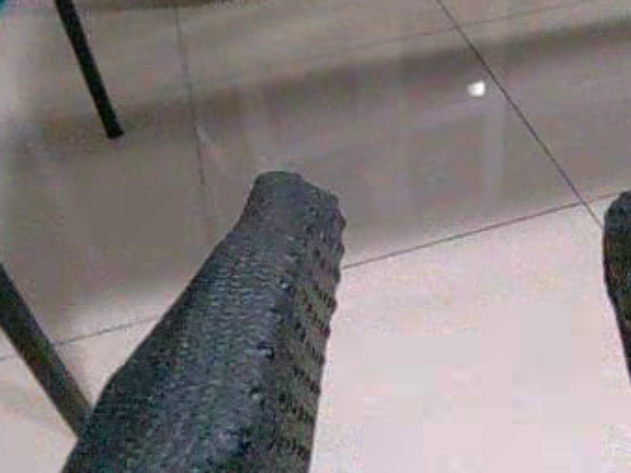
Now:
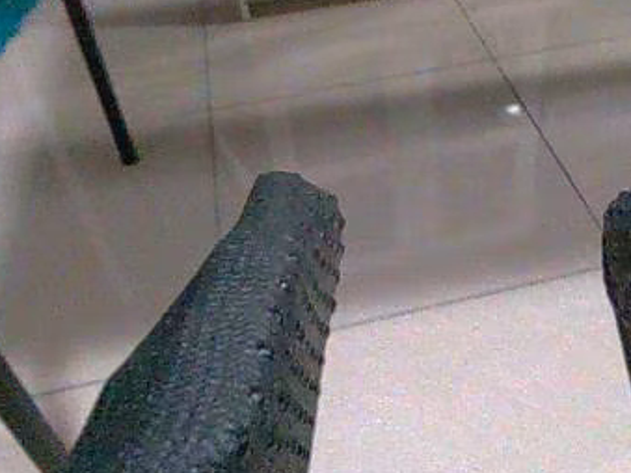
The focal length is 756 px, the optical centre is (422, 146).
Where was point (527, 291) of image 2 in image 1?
[498, 233]
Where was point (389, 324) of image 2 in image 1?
[372, 269]
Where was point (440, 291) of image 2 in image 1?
[417, 237]
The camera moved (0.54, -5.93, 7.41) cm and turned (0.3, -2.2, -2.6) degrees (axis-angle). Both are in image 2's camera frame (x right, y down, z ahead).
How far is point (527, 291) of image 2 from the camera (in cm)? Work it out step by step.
In image 1: (498, 233)
Lens distortion: small
With the camera's turn undone = (498, 233) rotated by (-0.3, 2.2, 2.6) degrees = (523, 241)
Parallax in y = 241 - 291 = -50 px
Pixels from centre = 241 - 146 = 95 px
Depth = (focal length * move down - pixels from centre * move ahead) / parallax = (756 * (-5.93) - 95 * 7.41) / (-50) = (-4483.08 - 703.95) / (-50) = -5187.03 / (-50) = 103.7 cm
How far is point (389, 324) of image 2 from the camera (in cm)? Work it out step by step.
In image 1: (372, 269)
Lens distortion: small
With the camera's turn undone = (372, 269) rotated by (-0.3, 2.2, 2.6) degrees = (395, 271)
Parallax in y = 271 - 324 = -53 px
Pixels from centre = 271 - 146 = 125 px
Depth = (focal length * move down - pixels from centre * move ahead) / parallax = (756 * (-5.93) - 125 * 7.41) / (-53) = (-4483.08 - 926.25) / (-53) = -5409.33 / (-53) = 102.1 cm
